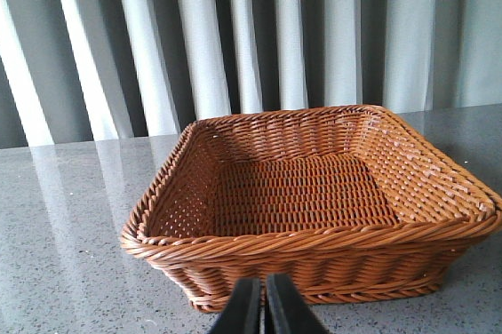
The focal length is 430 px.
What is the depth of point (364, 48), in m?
0.75
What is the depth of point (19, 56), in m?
0.69
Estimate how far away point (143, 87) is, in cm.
73.6
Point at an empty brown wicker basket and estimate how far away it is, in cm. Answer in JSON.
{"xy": [316, 234], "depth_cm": 25.8}
